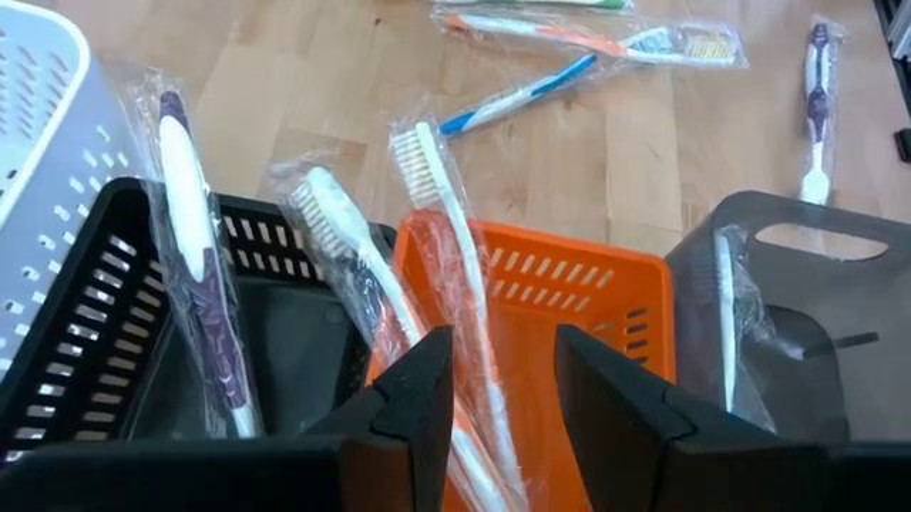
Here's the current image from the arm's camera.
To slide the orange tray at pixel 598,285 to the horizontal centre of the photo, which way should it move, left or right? left
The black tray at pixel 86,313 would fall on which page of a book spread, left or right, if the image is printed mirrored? right
